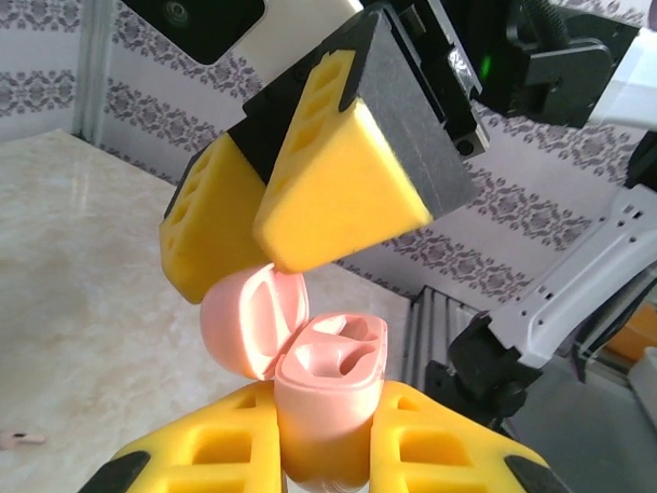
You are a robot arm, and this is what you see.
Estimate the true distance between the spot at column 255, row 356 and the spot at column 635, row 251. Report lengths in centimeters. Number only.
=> 41.0
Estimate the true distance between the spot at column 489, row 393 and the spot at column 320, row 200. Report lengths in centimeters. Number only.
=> 42.3
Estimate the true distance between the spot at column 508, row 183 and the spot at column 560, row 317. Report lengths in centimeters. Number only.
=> 34.1
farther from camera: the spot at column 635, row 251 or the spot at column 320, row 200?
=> spot at column 635, row 251
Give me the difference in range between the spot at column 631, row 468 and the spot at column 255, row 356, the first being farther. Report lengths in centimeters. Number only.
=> 51.1
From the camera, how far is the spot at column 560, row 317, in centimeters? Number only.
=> 40.9
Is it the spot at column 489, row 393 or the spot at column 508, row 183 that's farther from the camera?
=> spot at column 508, row 183
